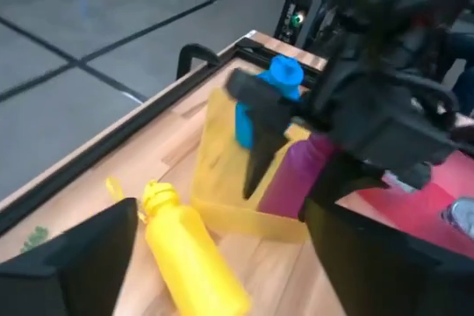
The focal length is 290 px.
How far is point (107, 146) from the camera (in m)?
0.459
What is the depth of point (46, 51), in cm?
217.4
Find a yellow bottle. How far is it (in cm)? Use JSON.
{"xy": [208, 292], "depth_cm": 27.8}
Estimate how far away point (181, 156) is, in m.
0.486
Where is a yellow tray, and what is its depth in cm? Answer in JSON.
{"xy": [231, 215], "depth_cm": 36.5}
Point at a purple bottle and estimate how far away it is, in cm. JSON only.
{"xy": [309, 153], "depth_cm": 31.0}
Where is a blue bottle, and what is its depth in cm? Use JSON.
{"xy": [283, 75], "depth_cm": 38.2}
